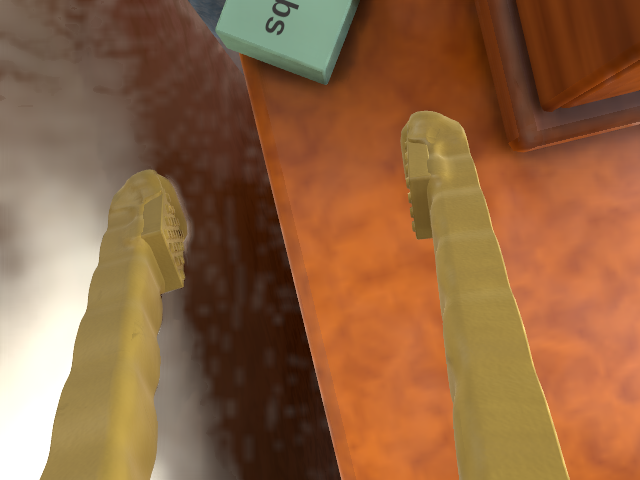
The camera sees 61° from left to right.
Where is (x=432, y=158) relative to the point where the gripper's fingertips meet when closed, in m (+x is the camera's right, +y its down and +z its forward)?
(0.039, -0.002, -0.030)

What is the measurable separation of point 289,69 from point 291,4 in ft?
0.083

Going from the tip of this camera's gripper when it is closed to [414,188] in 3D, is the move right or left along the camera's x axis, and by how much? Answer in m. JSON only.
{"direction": "right", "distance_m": 0.033}

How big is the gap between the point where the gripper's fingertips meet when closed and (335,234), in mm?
58

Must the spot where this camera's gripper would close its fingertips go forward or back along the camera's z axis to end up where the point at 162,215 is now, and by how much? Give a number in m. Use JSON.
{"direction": "back", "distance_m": 0.026}

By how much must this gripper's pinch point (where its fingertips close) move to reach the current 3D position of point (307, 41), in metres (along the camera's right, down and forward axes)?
(0.005, -0.055, 0.032)

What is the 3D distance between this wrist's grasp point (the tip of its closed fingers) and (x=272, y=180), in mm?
58

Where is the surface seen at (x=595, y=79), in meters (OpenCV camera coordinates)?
(0.076, -0.044, 0.151)

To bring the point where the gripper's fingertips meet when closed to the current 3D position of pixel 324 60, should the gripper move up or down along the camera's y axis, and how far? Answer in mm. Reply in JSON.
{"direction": "up", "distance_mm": 48}

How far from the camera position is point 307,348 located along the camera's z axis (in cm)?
80.7

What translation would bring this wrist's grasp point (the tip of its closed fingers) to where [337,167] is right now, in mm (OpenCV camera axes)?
(16, -11, 53)

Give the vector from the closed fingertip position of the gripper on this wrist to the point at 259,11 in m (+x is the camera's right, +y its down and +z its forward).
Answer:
(-0.013, -0.067, 0.033)

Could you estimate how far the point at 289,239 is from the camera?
22.8cm

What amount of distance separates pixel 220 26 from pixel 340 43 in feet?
0.153

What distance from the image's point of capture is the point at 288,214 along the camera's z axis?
22.7 cm

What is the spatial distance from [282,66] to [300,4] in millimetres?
25

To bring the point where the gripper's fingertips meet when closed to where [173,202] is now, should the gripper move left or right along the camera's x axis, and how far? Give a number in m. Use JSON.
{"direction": "left", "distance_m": 0.035}

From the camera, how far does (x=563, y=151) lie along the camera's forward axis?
0.717 feet

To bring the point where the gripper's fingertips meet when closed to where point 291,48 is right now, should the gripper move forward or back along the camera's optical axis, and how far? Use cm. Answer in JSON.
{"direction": "forward", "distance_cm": 3.3}

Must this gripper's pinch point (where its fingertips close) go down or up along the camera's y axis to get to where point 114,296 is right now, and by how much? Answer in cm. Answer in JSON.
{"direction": "down", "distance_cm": 3.1}
